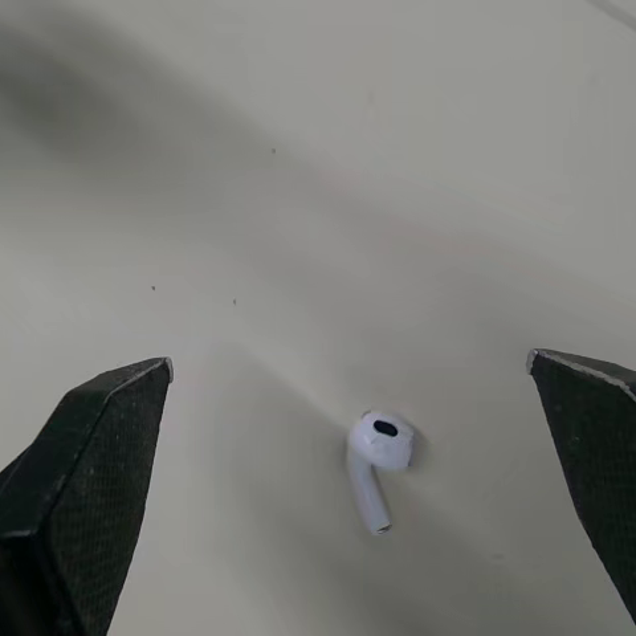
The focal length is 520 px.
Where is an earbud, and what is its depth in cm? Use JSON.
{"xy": [379, 437], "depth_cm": 13.8}
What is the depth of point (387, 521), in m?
0.131
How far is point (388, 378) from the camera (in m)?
0.143
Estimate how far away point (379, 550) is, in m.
0.128
